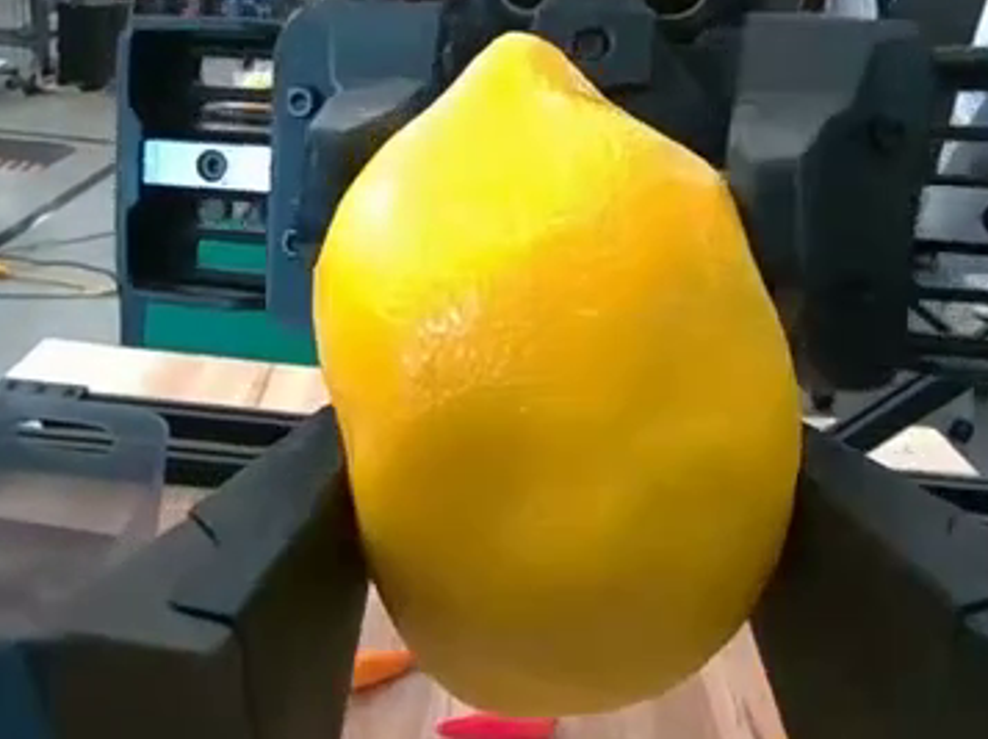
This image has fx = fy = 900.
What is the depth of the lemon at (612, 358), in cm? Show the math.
Real size: about 4.1 cm
Edge pixels: (340, 423), (777, 320)
Size in pixels = sqrt((777 - 340)^2 + (423 - 320)^2) = 449 px
Distance = focal length * real size / size in pixels = 900 * 4.1 / 449 = 8.2 cm
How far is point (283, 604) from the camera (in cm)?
7.3
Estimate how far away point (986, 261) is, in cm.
16.0
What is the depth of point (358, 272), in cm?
8.1
